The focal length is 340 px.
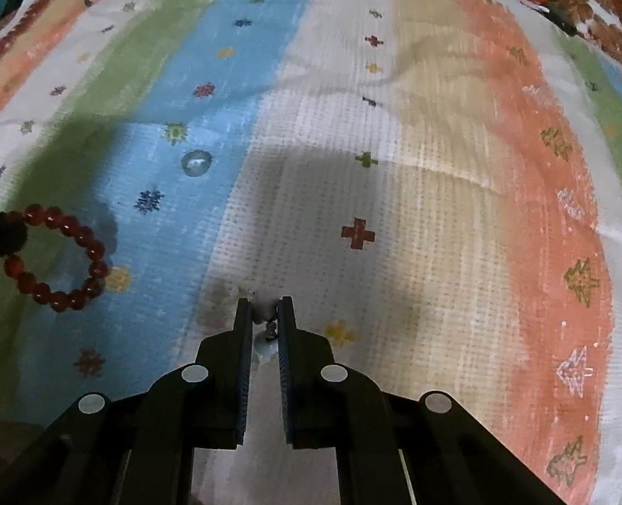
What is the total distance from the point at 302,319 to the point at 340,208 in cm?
7.2

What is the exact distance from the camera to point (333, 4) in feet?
1.02

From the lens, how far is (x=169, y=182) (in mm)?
214

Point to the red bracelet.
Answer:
[64, 259]

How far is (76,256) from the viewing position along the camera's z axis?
190 mm

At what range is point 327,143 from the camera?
0.738ft

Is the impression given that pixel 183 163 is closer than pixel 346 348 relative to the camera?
No

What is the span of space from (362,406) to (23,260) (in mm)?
254

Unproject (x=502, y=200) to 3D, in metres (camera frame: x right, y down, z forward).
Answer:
(0.143, -0.036, 0.216)

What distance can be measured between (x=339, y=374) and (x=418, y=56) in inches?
12.17

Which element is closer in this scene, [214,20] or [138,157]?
[138,157]

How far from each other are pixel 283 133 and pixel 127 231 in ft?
0.42

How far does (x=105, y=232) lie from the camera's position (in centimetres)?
19.8

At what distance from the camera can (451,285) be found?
0.19 metres

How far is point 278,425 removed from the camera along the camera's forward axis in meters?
0.16

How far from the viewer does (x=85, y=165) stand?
21.7 centimetres

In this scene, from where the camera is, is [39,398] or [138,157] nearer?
[39,398]

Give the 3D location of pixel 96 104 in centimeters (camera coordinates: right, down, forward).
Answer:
(-19.9, -13.9, 24.5)
